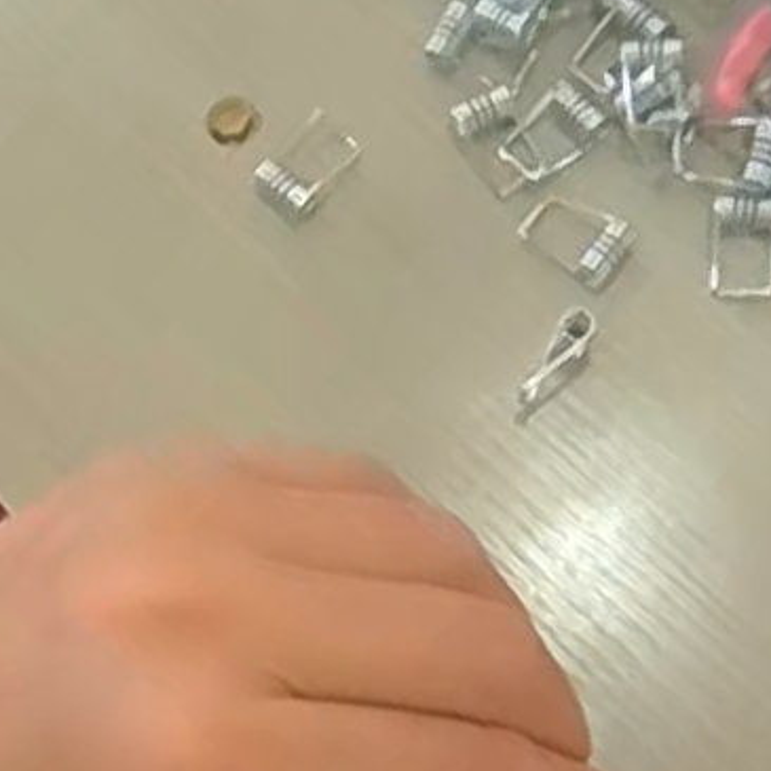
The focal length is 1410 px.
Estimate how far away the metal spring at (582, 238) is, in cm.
30.5
